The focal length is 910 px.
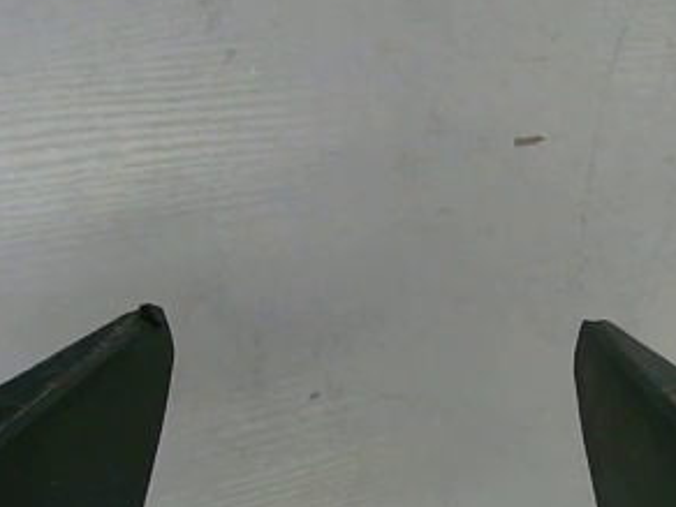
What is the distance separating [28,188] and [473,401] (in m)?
0.173

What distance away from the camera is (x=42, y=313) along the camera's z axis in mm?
306

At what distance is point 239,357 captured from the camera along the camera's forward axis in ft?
1.053

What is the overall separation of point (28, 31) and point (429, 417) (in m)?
0.192

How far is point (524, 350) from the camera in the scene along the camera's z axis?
34.3cm

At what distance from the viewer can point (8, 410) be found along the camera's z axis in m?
0.105

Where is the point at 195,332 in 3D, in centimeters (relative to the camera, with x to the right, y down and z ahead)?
(-4.8, 2.7, 31.7)

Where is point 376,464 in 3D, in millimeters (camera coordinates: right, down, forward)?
(14, 76, 333)

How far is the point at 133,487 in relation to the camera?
0.136 m

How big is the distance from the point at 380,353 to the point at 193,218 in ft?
0.270

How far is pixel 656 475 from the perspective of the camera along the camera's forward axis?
100mm

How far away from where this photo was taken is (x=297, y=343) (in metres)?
0.325

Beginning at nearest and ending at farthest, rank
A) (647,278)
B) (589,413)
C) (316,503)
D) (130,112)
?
1. (589,413)
2. (130,112)
3. (316,503)
4. (647,278)

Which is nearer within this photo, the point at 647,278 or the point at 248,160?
the point at 248,160

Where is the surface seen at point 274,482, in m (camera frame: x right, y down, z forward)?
(-0.022, 0.081, 0.326)

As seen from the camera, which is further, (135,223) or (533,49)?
(533,49)

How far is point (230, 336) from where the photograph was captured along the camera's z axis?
320mm

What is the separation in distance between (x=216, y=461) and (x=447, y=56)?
0.546 feet

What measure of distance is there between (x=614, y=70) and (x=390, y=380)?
14.7cm

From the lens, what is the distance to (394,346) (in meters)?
0.332

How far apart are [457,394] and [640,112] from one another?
5.15 inches

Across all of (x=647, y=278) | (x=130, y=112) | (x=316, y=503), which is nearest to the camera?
(x=130, y=112)

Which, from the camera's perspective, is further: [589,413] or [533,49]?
[533,49]
